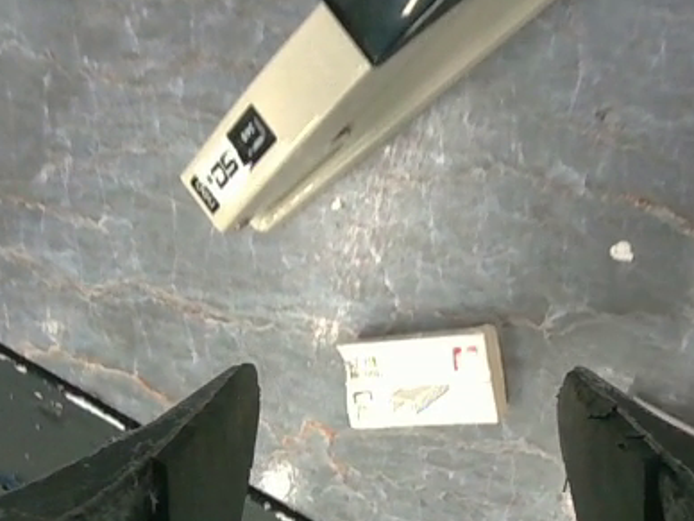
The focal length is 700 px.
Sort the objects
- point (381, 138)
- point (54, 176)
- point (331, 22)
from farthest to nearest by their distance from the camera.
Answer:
1. point (54, 176)
2. point (381, 138)
3. point (331, 22)

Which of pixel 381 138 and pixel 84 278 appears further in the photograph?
pixel 84 278

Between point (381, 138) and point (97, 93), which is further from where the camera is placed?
point (97, 93)

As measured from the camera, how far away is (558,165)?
0.720 feet

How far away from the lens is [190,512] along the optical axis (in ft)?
0.352

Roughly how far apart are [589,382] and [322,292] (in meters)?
0.144

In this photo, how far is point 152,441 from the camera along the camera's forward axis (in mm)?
104

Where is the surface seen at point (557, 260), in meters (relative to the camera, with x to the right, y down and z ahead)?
(0.069, 0.000, 0.225)

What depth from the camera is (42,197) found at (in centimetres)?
30.2

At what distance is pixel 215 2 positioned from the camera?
25.5cm

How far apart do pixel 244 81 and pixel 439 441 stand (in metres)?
0.147

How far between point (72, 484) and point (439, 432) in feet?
0.592

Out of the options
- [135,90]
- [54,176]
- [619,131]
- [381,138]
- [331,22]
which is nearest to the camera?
[331,22]

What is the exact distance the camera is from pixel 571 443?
13.6 centimetres

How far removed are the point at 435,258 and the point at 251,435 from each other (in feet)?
0.371

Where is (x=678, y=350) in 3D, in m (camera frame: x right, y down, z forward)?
(0.107, 0.029, 0.215)

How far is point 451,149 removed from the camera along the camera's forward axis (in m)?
0.232

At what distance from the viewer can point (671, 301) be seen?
213 millimetres

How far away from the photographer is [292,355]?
0.270 metres

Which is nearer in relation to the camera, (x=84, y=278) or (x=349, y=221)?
(x=349, y=221)

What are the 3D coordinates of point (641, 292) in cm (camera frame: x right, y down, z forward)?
(9.4, 1.0, 21.7)

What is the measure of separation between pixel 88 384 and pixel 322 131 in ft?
0.569

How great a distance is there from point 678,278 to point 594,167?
44 mm
